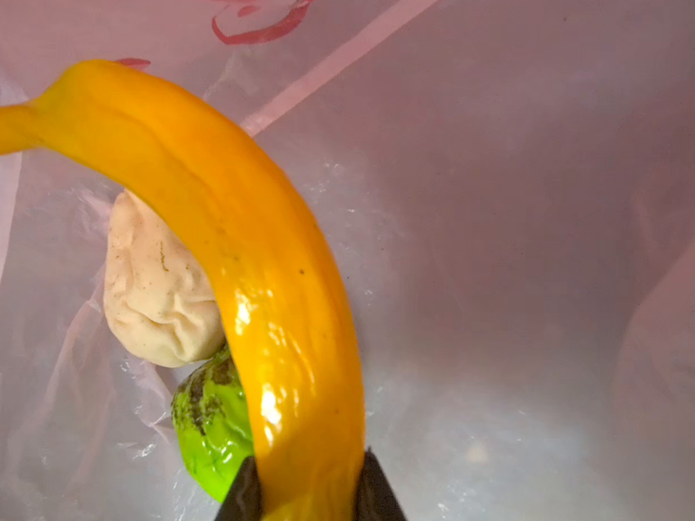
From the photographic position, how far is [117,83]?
0.258 ft

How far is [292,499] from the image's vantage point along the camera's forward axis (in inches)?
2.98

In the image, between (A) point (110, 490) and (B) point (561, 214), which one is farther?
(A) point (110, 490)

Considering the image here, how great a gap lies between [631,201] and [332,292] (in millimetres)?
152

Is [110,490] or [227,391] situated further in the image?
[110,490]

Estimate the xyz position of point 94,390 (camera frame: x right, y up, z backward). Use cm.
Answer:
(-16.4, -7.9, -22.7)

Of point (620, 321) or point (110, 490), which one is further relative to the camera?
point (110, 490)

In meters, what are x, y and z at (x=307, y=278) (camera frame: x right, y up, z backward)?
(-0.009, -0.003, -0.078)

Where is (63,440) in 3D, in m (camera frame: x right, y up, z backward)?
(-0.188, -0.112, -0.230)

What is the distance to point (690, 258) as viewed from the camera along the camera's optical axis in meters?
0.166

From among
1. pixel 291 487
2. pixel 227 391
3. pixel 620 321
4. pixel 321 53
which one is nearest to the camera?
pixel 291 487

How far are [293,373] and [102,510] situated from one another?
236mm

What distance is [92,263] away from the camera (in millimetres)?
236

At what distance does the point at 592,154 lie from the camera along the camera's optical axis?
17.7 centimetres

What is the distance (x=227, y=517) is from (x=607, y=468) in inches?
6.34

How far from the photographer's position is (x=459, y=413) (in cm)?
17.9

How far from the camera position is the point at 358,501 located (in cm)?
8.2

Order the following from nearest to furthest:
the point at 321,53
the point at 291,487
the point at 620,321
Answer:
the point at 291,487
the point at 620,321
the point at 321,53

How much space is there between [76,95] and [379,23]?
16.7 centimetres

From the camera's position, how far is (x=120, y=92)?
0.257ft

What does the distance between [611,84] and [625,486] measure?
0.508ft

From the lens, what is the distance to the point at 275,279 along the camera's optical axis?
0.252 feet

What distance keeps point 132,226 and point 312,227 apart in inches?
4.78
